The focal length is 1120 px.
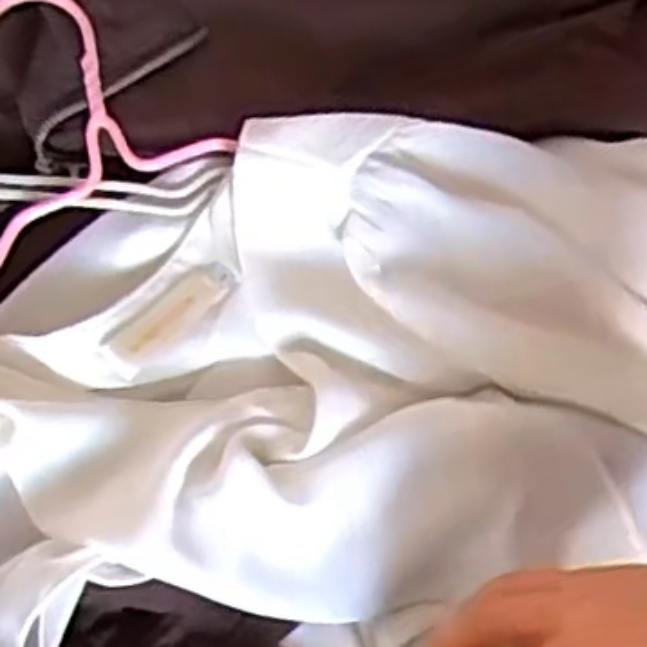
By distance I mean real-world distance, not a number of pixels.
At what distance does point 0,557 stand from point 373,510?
0.506 feet

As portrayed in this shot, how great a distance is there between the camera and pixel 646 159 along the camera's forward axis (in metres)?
0.53

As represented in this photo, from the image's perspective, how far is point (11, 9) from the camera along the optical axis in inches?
19.86

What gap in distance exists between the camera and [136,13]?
0.52m

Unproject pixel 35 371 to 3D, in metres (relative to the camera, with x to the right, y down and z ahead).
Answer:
(-0.121, 0.021, 0.465)

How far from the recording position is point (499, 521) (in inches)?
17.78

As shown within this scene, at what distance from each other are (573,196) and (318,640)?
223 millimetres

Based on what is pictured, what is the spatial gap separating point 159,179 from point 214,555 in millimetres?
172

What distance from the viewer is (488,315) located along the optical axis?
1.566 feet

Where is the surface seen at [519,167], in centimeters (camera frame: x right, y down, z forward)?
(8.6, -6.8, 50.3)

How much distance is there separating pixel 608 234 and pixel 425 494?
0.15m

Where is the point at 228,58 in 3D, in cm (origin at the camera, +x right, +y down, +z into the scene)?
(-4.4, -12.1, 52.8)

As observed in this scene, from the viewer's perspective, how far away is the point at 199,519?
0.43m

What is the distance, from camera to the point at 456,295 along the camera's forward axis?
0.48 metres

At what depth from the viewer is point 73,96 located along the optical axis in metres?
0.50

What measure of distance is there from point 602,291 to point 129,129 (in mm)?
218

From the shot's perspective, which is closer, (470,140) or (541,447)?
(541,447)

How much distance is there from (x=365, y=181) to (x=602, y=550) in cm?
18.2

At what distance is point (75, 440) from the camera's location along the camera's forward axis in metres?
0.45

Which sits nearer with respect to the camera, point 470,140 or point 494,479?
point 494,479
